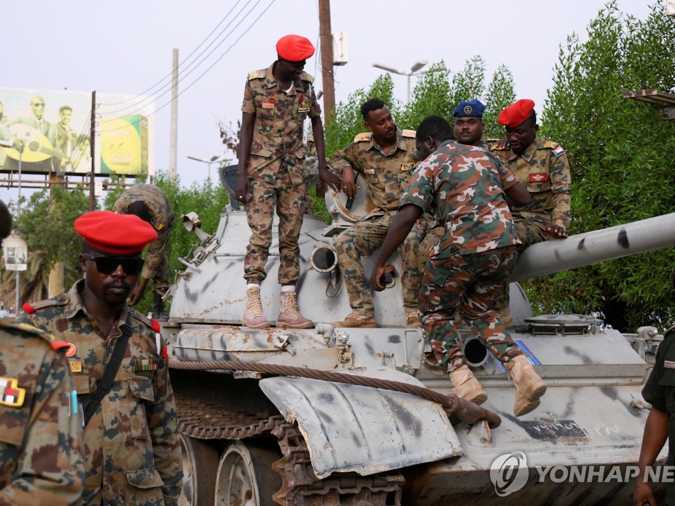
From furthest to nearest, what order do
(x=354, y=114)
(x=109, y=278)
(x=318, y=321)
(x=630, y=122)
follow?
1. (x=354, y=114)
2. (x=630, y=122)
3. (x=318, y=321)
4. (x=109, y=278)

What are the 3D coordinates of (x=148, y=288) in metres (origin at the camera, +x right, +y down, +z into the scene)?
(-4.99, 0.94, 24.43)

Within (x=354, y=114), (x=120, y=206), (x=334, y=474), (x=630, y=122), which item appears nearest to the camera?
(x=334, y=474)

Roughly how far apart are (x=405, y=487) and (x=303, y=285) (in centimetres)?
196

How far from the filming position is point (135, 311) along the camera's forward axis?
399 centimetres

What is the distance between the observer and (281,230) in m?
6.85

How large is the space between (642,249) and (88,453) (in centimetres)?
350

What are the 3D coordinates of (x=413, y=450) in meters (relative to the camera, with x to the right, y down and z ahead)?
(0.41, 1.06, 4.97)

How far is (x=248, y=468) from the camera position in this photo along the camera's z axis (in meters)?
5.94

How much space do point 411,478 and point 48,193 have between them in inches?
1417

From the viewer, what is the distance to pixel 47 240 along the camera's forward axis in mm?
33619

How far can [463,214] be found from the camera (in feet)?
18.5

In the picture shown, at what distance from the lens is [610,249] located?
5.59 metres

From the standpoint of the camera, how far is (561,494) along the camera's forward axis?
5.75m

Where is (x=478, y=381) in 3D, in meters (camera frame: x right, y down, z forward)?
(0.86, 0.79, 5.68)

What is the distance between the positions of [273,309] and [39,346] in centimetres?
455

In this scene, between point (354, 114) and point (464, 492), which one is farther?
point (354, 114)

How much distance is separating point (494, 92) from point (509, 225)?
1071 centimetres

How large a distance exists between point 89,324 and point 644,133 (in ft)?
30.1

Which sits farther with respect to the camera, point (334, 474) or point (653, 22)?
point (653, 22)

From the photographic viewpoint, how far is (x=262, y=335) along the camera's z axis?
6005 mm

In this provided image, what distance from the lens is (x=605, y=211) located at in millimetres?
11843

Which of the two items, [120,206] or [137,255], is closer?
[137,255]
